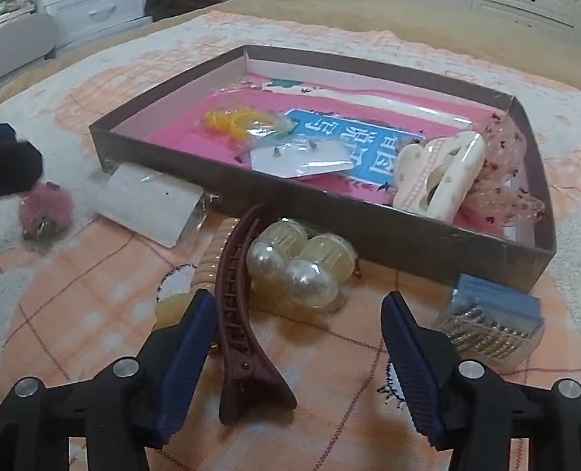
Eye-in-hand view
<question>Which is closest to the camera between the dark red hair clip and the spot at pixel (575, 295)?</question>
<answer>The dark red hair clip</answer>
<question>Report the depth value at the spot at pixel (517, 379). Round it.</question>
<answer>0.12 m</answer>
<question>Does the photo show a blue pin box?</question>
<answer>Yes</answer>
